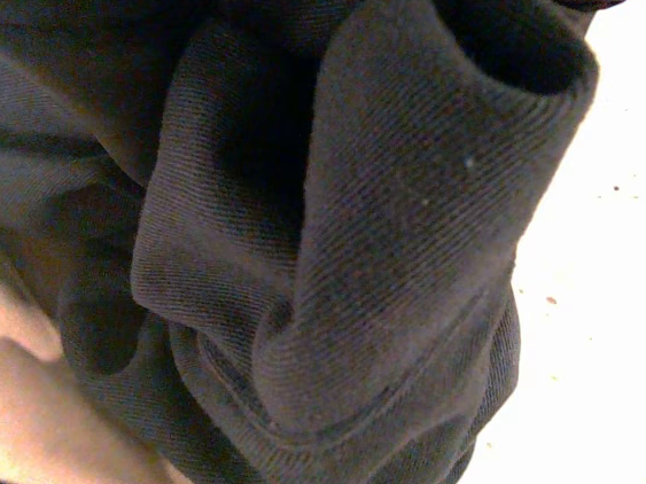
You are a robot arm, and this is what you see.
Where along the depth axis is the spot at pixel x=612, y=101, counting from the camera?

The camera is 514 millimeters from the spot at pixel x=612, y=101.

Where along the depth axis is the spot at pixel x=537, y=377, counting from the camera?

The camera is 482 millimeters from the spot at pixel x=537, y=377.

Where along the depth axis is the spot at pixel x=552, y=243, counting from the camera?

The camera is 502 millimeters from the spot at pixel x=552, y=243.

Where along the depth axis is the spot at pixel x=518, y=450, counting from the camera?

The camera is 475 millimeters from the spot at pixel x=518, y=450.

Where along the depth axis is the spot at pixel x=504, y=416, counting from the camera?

The camera is 482 millimeters from the spot at pixel x=504, y=416.

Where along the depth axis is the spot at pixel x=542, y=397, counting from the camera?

The camera is 479 millimeters from the spot at pixel x=542, y=397.

